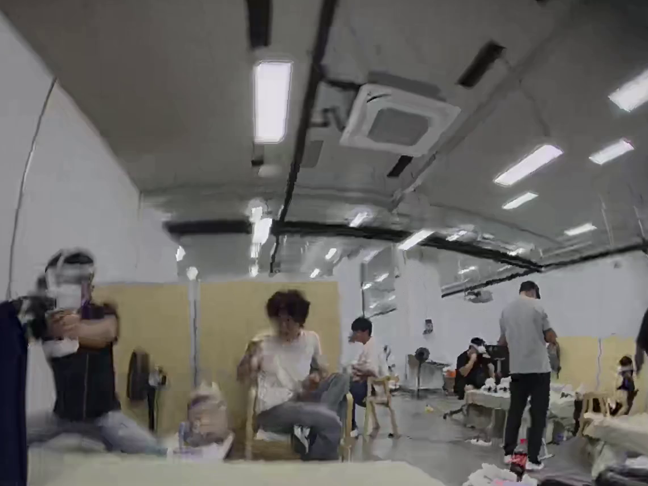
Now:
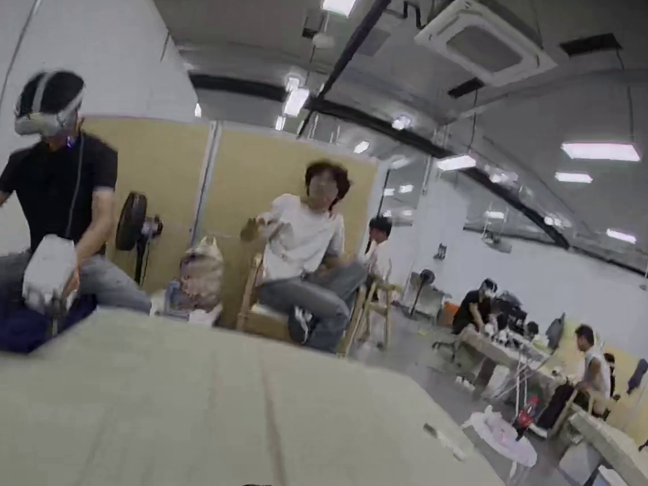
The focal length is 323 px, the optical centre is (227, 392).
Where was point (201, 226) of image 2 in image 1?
[199, 371]
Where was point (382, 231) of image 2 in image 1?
[365, 331]
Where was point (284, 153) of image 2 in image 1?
[256, 289]
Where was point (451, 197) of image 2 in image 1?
[422, 271]
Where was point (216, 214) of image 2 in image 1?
[210, 357]
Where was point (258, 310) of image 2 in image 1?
[262, 436]
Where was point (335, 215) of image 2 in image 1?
[309, 334]
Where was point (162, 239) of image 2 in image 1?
[167, 388]
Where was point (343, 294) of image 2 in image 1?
[332, 405]
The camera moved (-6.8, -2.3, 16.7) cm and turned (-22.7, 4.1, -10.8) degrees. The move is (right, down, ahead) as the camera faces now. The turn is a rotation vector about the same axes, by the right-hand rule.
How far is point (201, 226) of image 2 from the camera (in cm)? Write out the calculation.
In image 1: (199, 371)
Lens distortion: too large to triangulate
Depth by eye ≈ 178.1 cm
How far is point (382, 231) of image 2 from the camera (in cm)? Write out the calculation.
In image 1: (365, 331)
Lens distortion: too large to triangulate
Depth by eye ≈ 267.3 cm
